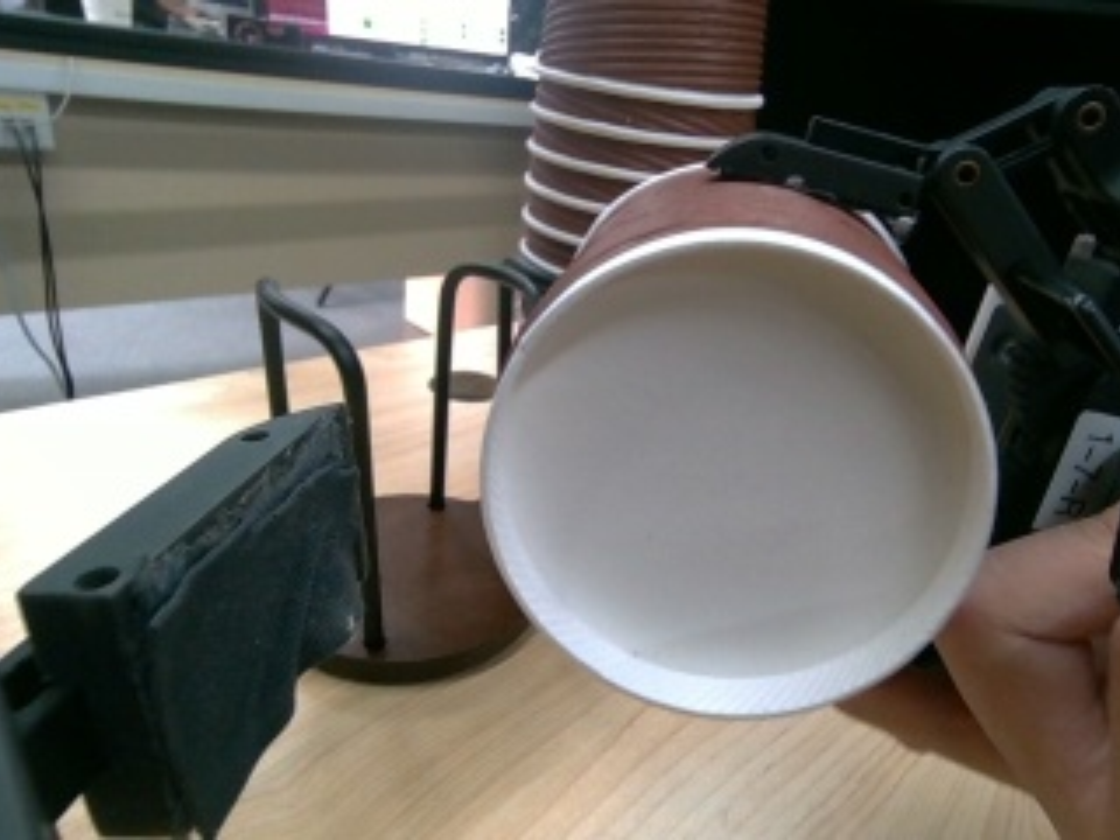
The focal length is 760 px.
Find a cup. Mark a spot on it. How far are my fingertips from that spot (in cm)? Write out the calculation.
Where the fingertips would meet: pixel (722, 470), depth ≈ 11.4 cm
Cup: pixel (736, 442), depth ≈ 9.6 cm
Ahead = object depth - fingertip depth = 9.6 - 11.4 = -1.8 cm
Right of the fingertips ≈ 0.0 cm
Down from the fingertips ≈ -0.5 cm
Total distance = √(ahead² + right² + down²) = √((-1.8)² + 0.0² + (-0.5)²) = 1.9 cm
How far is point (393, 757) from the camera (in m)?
0.241
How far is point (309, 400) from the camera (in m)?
0.446
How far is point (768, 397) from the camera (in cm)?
9.4
